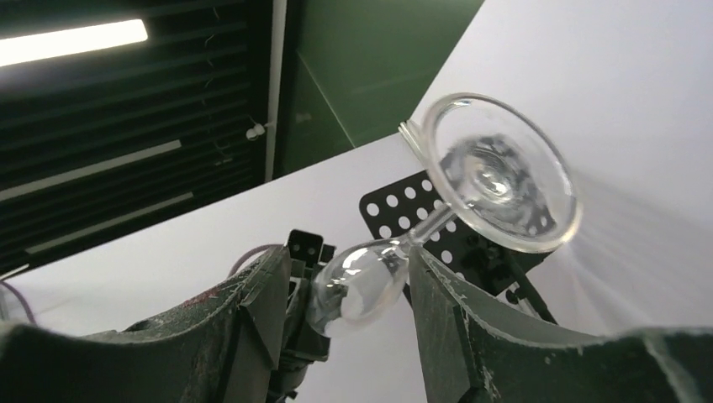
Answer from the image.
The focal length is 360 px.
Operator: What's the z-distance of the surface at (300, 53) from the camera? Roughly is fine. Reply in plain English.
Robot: The depth of the surface at (300, 53) is 1.81 m.
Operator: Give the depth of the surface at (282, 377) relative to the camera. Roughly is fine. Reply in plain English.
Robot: From the viewpoint of this photo, the surface at (282, 377) is 0.39 m away.
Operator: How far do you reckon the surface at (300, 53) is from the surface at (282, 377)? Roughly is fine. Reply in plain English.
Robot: In the real scene, the surface at (300, 53) and the surface at (282, 377) are separated by 1.71 m, point to point.
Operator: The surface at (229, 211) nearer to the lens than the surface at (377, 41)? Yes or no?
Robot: yes
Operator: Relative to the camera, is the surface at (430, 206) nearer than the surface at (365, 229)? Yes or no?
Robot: yes
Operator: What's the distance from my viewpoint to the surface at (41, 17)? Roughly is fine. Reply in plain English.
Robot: From the viewpoint of this photo, the surface at (41, 17) is 1.36 m away.
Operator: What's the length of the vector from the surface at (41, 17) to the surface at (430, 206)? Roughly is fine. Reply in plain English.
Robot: The surface at (41, 17) and the surface at (430, 206) sit about 1.66 m from each other.
